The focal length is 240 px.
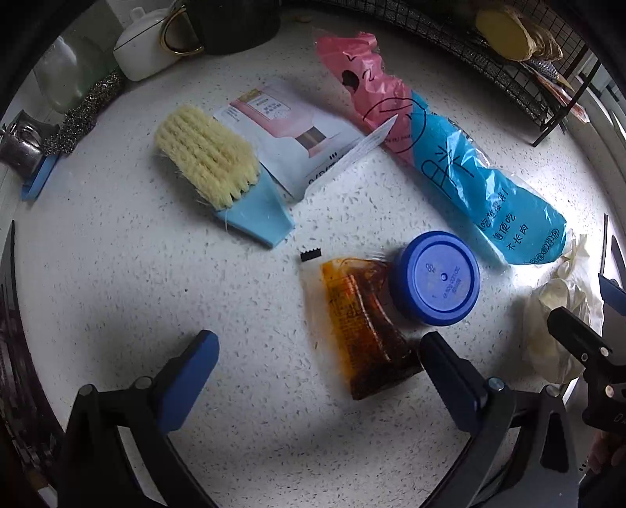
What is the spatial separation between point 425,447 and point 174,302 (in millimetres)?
169

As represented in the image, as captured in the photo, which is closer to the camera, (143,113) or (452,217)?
(452,217)

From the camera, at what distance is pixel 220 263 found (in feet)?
0.402

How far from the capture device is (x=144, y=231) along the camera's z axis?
12.9cm

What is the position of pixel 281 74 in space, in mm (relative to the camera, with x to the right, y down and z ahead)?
(-29, -155, 151)

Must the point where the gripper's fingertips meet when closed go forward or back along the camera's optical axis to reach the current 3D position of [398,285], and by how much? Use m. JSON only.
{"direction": "back", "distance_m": 0.029}

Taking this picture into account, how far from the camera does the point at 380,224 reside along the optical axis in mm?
123

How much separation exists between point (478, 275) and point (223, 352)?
0.135 meters

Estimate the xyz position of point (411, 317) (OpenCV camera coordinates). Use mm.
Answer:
(44, 25, 103)

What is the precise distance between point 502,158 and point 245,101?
0.653 feet

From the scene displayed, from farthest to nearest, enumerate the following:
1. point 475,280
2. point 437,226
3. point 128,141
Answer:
point 128,141 > point 437,226 > point 475,280

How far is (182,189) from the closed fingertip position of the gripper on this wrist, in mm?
119

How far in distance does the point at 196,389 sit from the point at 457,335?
0.130 m

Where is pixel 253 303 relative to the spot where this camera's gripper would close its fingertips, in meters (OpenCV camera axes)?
(-0.032, -0.014, -0.013)

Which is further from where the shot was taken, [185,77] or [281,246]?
[185,77]

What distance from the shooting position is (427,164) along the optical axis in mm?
116

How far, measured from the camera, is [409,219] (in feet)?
0.404

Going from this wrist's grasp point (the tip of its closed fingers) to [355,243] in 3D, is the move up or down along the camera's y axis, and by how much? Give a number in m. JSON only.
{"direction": "up", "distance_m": 0.045}

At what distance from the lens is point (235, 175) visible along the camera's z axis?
0.334 feet

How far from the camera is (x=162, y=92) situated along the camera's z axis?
0.158 metres

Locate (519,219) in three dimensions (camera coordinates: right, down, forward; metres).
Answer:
(0.109, -0.023, 0.094)

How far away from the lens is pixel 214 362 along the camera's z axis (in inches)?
3.99

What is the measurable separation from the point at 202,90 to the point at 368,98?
146 millimetres

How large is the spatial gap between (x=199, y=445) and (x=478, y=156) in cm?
24.0

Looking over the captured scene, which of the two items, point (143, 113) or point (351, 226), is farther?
point (143, 113)

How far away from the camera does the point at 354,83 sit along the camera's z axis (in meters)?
0.114

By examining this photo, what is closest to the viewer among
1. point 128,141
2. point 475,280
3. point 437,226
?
point 475,280
